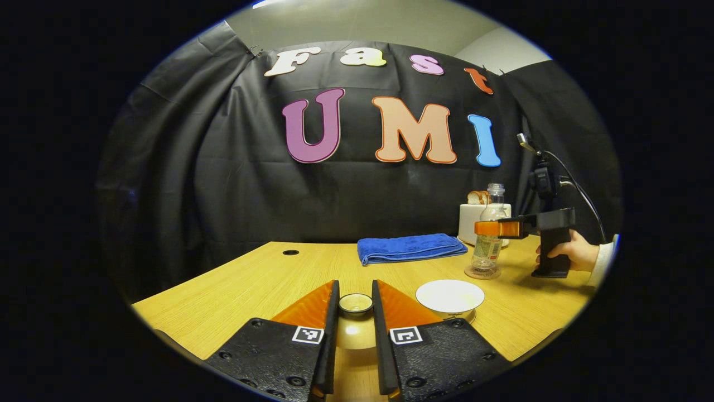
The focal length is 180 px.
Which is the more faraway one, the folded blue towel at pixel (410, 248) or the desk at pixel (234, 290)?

the folded blue towel

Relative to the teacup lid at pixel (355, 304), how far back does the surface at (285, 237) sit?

537 mm

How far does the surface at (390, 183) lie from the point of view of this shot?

622 mm

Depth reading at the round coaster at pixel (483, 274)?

269 mm

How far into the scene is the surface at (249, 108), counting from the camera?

537 mm

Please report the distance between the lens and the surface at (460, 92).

582 mm

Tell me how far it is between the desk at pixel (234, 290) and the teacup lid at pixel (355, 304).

257 mm

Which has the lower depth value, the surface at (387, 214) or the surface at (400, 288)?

the surface at (400, 288)

